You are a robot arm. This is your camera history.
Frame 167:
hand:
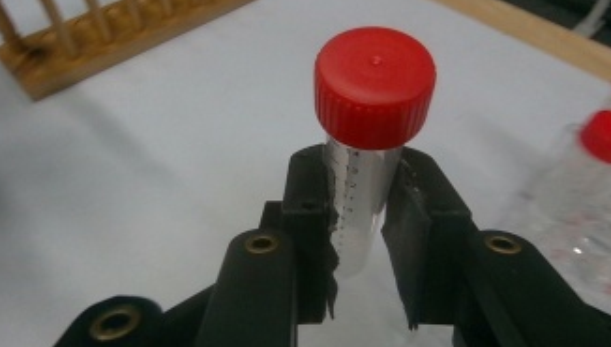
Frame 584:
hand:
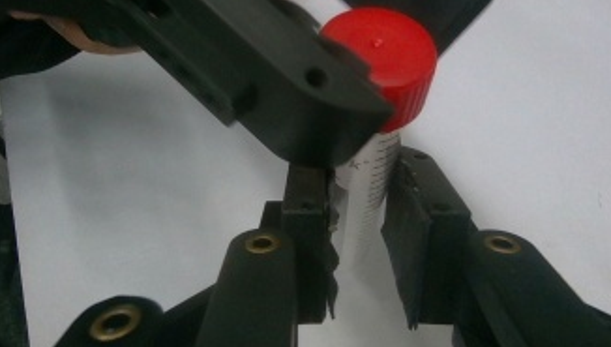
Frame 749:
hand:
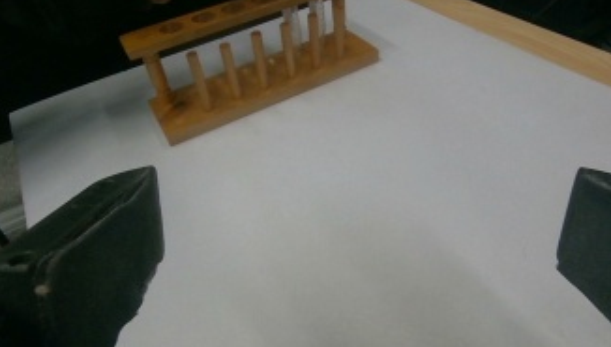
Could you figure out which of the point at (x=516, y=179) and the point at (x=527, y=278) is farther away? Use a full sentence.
Of the point at (x=516, y=179) and the point at (x=527, y=278), the more remote from the camera is the point at (x=516, y=179).
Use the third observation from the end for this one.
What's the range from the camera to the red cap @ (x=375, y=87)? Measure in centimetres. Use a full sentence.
In camera coordinates, the red cap @ (x=375, y=87) has a depth of 5.5 cm.
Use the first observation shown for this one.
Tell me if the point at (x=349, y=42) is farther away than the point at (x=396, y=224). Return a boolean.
False
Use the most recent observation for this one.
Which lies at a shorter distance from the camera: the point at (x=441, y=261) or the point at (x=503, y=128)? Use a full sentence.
For the point at (x=441, y=261) versus the point at (x=503, y=128), closer to the camera is the point at (x=441, y=261).
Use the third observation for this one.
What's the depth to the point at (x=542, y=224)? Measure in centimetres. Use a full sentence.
Seen from the camera, the point at (x=542, y=224) lies at a depth of 27.8 cm.
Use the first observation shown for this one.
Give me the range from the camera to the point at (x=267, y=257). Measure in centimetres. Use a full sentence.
The point at (x=267, y=257) appears at a camera distance of 6.8 cm.
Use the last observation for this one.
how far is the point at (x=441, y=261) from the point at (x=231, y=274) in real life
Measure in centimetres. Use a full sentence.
The 3D distance between the point at (x=231, y=274) and the point at (x=441, y=261) comes to 13.9 cm.
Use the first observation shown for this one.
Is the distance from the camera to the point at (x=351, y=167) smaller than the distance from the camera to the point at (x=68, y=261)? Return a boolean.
True
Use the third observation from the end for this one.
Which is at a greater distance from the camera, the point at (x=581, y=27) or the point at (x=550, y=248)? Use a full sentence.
In terms of distance to the camera, between the point at (x=581, y=27) and the point at (x=550, y=248) the larger belongs to the point at (x=581, y=27).
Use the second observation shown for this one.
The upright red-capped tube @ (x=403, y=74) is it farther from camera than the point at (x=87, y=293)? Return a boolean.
False
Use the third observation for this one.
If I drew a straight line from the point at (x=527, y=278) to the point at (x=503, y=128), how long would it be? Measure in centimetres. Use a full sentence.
Going straight from the point at (x=527, y=278) to the point at (x=503, y=128) covers 14.8 cm.
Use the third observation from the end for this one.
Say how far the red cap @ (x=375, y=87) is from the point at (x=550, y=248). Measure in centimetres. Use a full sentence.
The straight-line distance between the red cap @ (x=375, y=87) and the point at (x=550, y=248) is 18.3 cm.
